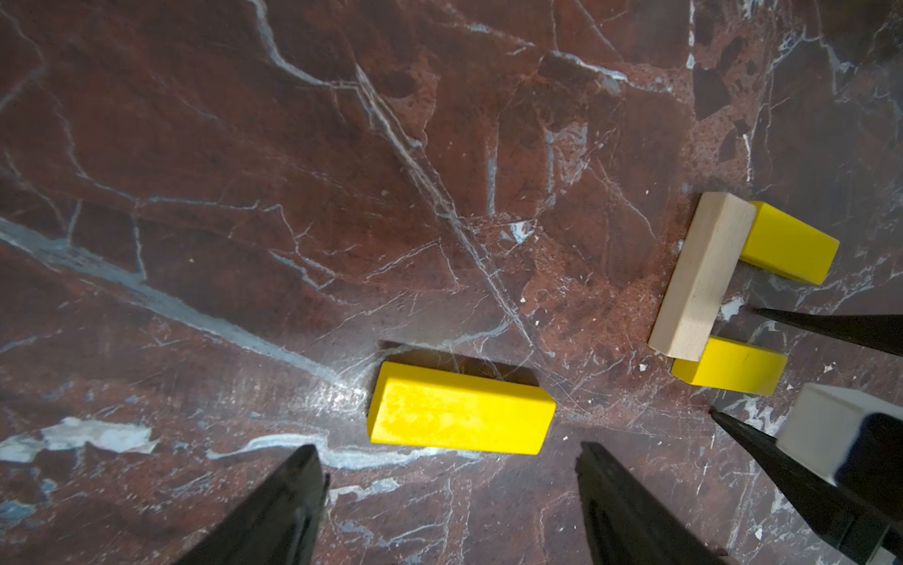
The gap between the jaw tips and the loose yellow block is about 2.0 inches.
